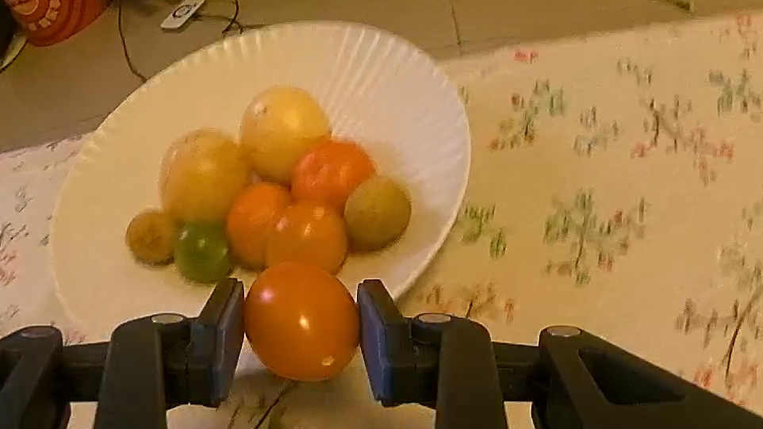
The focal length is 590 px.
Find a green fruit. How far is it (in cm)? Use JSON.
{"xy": [201, 243], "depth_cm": 25.9}
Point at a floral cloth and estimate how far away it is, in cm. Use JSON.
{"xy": [721, 196], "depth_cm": 21.6}
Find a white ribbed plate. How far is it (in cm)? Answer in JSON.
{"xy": [385, 96], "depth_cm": 29.1}
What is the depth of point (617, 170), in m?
0.246
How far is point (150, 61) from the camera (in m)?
1.069
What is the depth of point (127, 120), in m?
0.332
